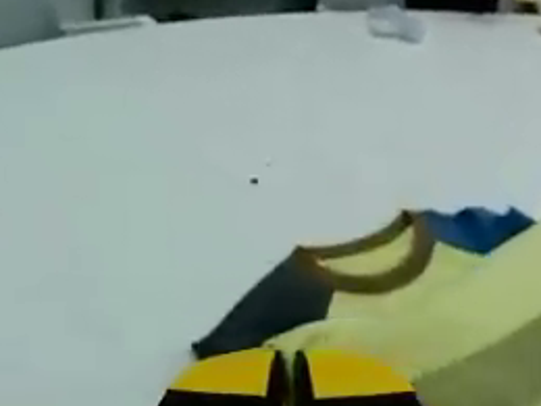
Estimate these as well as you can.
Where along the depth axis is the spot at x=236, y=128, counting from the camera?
54.0 cm.
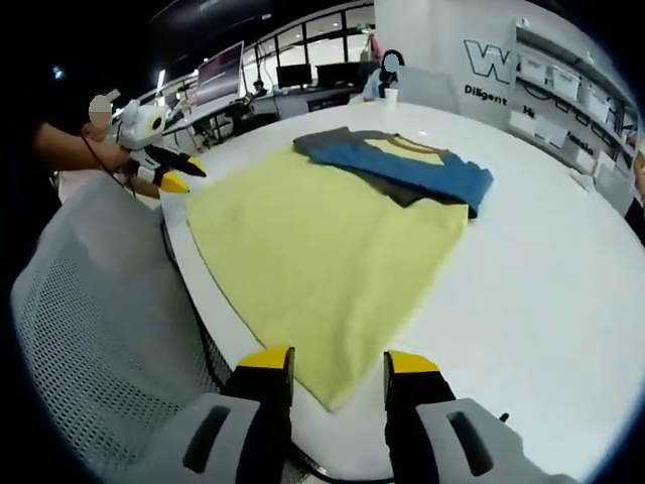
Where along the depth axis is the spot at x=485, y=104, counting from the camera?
149.5 cm.
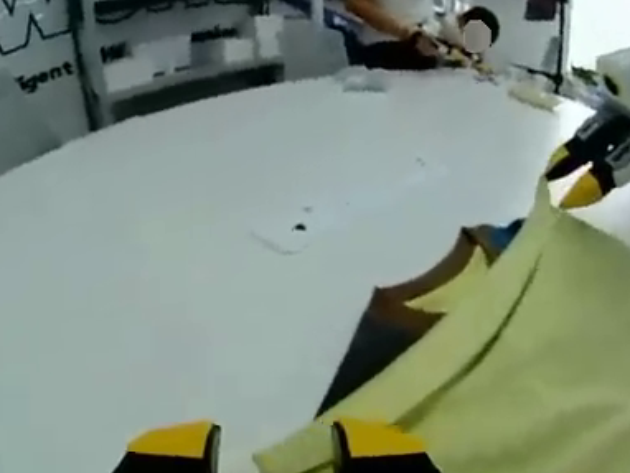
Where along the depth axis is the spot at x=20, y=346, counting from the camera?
17.7 cm.
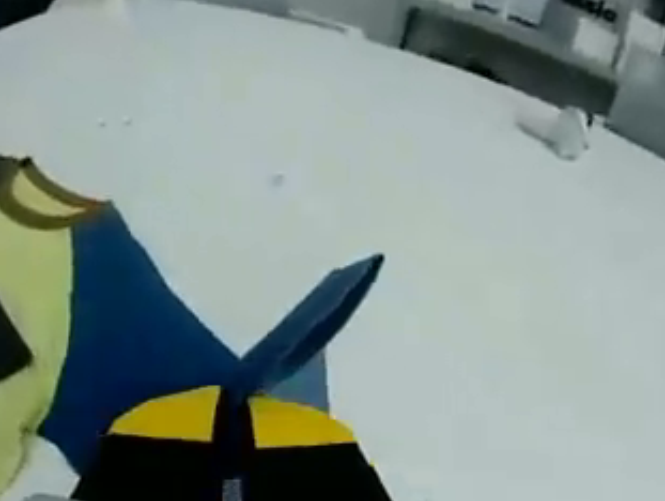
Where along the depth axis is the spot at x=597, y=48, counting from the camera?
170.0 cm.
